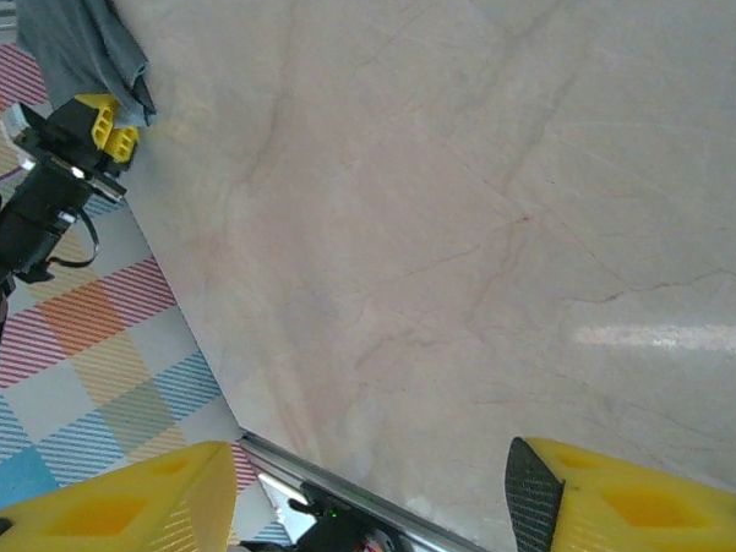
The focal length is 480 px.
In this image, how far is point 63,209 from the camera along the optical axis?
0.473 metres

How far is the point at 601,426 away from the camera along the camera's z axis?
25.8 centimetres

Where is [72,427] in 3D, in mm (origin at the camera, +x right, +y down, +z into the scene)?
(-430, 221, 687)

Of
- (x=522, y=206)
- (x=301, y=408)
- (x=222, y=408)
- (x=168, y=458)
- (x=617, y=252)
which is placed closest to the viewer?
(x=168, y=458)

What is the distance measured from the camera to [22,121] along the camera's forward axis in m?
0.479

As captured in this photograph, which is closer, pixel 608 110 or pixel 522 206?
pixel 608 110

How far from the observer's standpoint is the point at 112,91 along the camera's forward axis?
0.471m

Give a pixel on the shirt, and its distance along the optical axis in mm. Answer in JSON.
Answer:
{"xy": [82, 44], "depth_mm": 469}

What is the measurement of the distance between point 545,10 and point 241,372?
57.8 centimetres

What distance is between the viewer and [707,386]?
209 mm

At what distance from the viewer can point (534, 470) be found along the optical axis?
0.079 meters

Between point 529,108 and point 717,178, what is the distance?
0.254 feet

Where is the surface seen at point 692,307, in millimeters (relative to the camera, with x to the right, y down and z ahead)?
(135, 13, 200)

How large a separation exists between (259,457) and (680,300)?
71.4 cm

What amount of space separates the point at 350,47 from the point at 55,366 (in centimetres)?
65.4

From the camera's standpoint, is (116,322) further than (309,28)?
Yes

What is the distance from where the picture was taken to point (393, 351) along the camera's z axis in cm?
37.0

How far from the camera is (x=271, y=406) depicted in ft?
2.083
